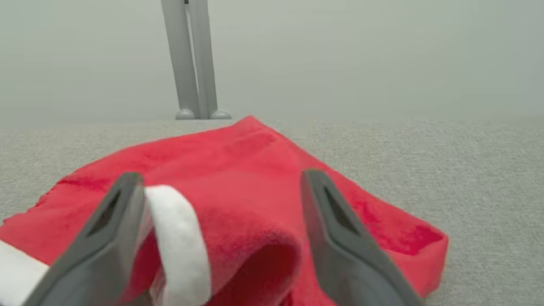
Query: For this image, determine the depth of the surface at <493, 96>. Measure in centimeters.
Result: 68.7 cm
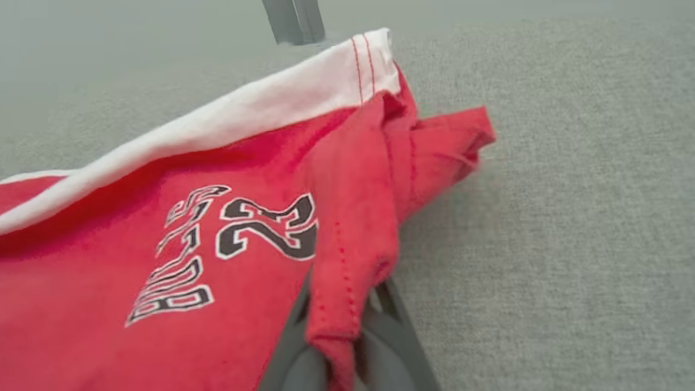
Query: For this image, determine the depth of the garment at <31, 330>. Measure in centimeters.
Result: 11.9 cm
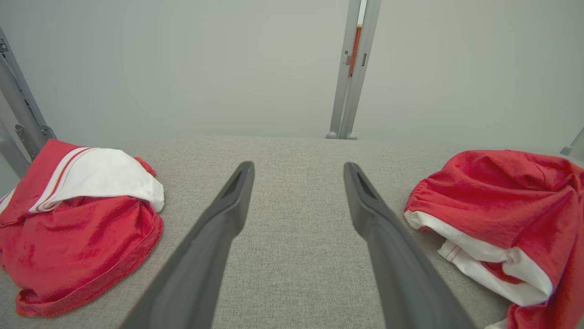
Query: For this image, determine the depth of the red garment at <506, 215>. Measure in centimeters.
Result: 20.2 cm
